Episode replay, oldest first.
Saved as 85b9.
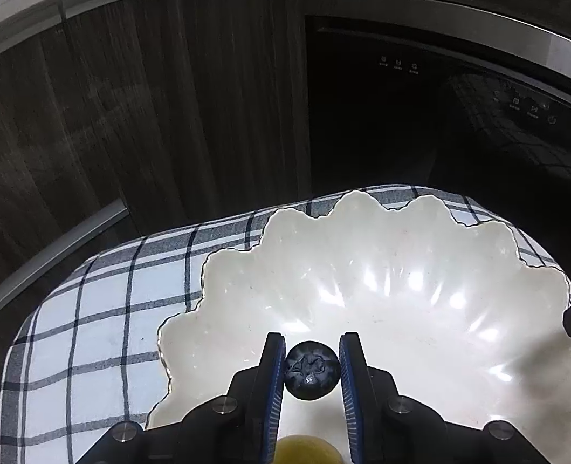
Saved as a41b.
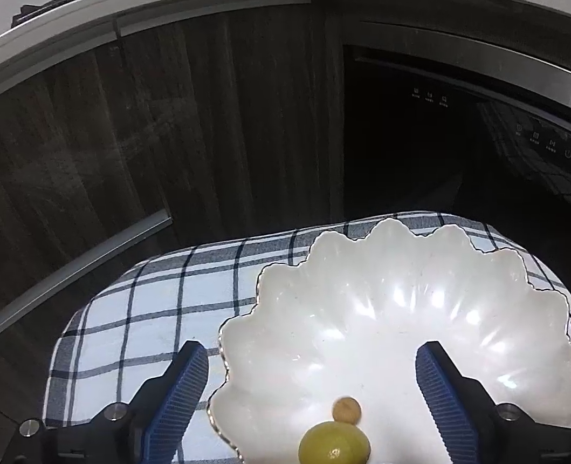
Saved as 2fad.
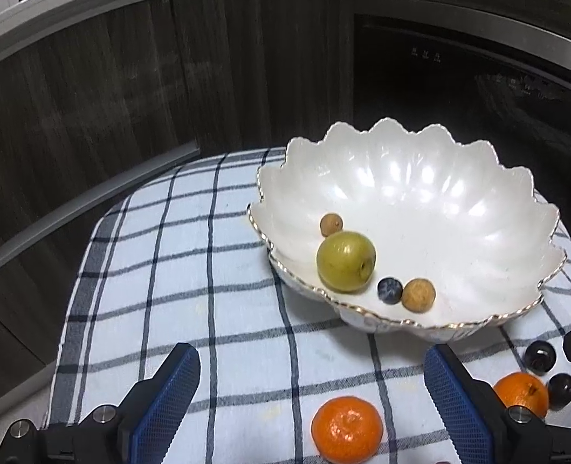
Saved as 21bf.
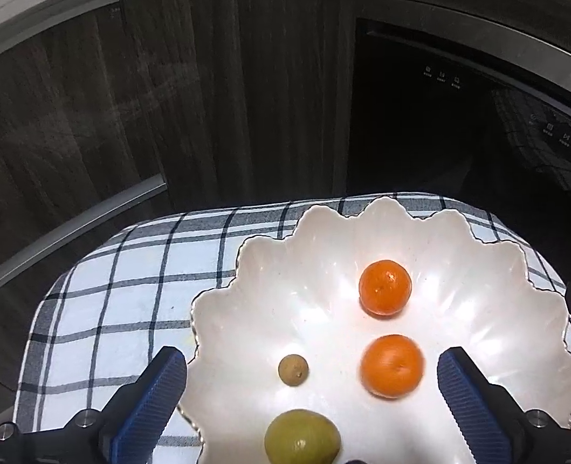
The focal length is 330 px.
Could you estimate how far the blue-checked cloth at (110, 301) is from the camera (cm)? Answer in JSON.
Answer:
{"value_cm": 29.9}
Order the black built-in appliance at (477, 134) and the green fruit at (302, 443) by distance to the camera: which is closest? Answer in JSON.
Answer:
{"value": "green fruit"}
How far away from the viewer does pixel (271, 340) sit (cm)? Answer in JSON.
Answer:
{"value_cm": 24.9}
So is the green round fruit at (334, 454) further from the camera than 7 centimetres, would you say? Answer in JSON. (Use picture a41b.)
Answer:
{"value": true}
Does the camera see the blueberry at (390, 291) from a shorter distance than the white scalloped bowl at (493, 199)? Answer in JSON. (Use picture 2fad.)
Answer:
{"value": true}
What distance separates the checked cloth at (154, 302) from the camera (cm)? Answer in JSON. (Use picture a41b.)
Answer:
{"value_cm": 33.8}
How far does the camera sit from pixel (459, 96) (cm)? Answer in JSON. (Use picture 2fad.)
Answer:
{"value_cm": 53.6}
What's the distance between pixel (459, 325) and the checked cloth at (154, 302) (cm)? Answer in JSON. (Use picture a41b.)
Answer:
{"value_cm": 31.3}
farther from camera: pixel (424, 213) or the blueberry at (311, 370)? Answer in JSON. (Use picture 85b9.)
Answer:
{"value": "pixel (424, 213)"}
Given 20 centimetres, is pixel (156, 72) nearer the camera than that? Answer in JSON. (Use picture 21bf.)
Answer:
{"value": false}
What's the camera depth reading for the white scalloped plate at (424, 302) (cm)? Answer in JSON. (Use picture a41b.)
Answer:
{"value_cm": 28.5}
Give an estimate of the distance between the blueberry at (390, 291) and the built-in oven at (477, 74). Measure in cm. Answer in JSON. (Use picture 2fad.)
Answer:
{"value_cm": 48.2}
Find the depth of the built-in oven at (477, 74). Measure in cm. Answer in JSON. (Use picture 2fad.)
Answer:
{"value_cm": 47.8}
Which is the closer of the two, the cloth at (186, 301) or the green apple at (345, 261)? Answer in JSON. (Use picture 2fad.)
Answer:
{"value": "green apple"}
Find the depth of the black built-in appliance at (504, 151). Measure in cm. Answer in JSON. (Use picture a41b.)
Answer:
{"value_cm": 41.4}
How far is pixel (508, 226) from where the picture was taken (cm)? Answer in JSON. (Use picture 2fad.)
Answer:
{"value_cm": 28.3}
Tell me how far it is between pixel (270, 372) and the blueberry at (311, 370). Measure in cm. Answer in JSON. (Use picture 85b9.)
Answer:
{"value_cm": 2.1}
